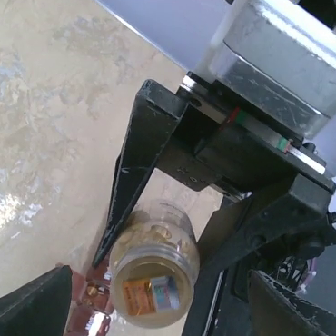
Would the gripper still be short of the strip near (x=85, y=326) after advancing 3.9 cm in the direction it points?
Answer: yes
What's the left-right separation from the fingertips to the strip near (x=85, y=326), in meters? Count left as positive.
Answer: 0.085
